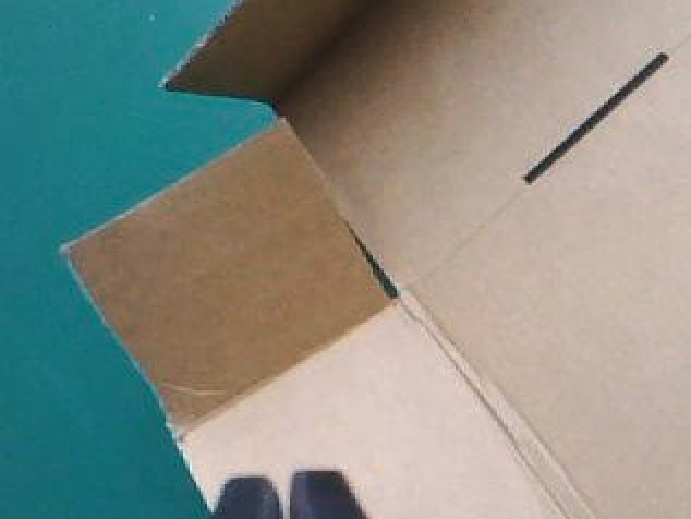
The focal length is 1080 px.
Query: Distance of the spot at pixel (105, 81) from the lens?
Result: Depth: 0.512 meters.
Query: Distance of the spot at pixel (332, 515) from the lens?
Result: Depth: 0.104 meters.
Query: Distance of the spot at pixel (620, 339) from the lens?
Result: Depth: 0.350 meters.
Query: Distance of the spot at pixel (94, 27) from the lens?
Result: Depth: 0.524 meters.
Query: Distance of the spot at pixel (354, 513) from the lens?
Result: Depth: 0.104 meters.
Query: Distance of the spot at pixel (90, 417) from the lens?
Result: Depth: 0.471 meters.
